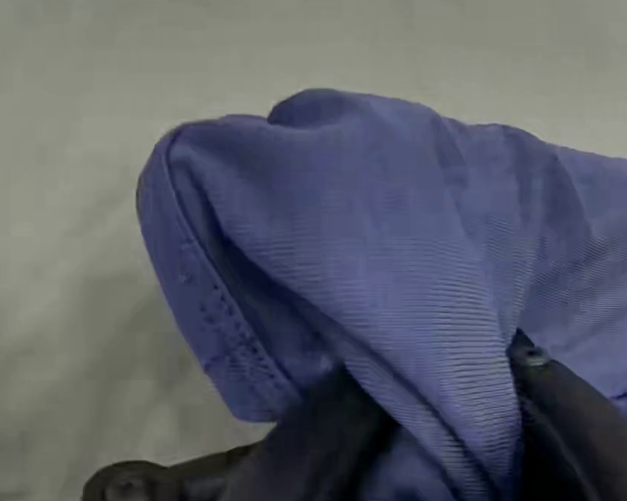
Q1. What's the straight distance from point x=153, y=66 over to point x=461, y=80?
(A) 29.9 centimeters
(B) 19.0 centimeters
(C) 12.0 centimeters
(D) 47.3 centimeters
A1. (C) 12.0 centimeters

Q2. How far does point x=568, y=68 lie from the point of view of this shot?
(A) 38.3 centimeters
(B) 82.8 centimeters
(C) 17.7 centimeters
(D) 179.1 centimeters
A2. (C) 17.7 centimeters

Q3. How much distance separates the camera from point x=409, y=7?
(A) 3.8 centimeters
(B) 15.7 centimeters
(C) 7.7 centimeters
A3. (B) 15.7 centimeters

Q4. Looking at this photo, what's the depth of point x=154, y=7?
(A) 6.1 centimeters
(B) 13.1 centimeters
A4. (B) 13.1 centimeters

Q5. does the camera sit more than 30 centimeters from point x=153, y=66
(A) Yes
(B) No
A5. (B) No

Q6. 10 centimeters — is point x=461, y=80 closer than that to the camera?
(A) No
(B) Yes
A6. (A) No

